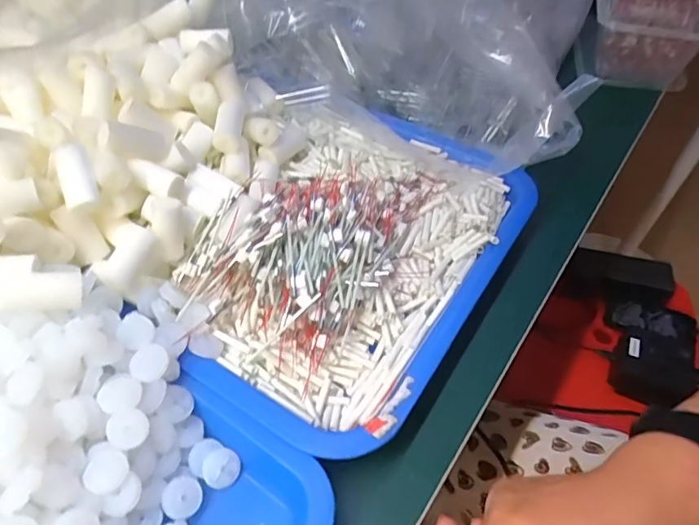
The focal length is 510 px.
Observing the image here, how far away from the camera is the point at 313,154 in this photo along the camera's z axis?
0.44m

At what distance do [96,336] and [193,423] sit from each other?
7.6cm

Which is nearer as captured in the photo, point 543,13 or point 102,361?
point 102,361

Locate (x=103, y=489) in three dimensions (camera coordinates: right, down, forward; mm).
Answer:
(-123, 113, 255)

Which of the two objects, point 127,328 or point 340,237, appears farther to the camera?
point 340,237

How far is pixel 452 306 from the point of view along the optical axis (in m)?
0.36

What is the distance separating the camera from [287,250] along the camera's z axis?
350 mm

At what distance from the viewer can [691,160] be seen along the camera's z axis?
3.612 ft

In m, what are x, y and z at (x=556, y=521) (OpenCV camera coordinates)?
(0.102, 0.127, 0.252)

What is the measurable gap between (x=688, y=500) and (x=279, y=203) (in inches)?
11.90

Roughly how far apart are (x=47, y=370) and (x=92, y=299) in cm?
6.5

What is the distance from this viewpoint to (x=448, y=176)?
17.16 inches

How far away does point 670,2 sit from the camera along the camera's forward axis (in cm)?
53.3

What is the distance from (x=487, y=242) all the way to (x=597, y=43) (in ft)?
1.13

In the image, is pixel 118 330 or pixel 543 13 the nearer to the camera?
pixel 118 330

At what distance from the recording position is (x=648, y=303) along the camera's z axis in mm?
674

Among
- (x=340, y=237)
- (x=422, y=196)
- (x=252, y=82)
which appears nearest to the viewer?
(x=340, y=237)

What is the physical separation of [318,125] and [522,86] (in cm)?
18.3

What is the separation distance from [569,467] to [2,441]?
43.5 cm

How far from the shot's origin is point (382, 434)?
287 millimetres

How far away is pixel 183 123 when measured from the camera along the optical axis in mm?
406

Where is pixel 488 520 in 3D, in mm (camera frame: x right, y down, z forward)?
(72, 134, 265)

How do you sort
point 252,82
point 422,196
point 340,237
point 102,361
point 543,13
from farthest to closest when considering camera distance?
point 543,13, point 252,82, point 422,196, point 340,237, point 102,361
